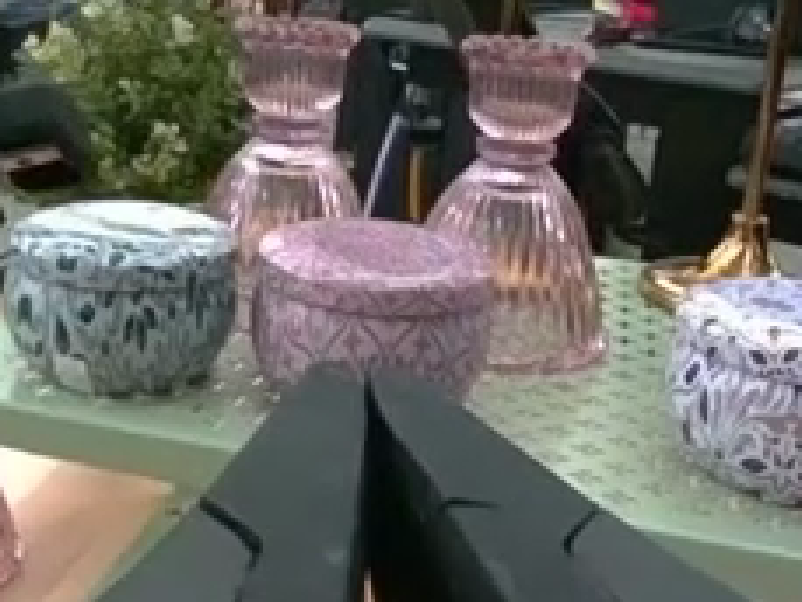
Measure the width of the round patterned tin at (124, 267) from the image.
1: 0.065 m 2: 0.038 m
1
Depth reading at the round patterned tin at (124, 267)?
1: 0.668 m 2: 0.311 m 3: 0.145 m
2
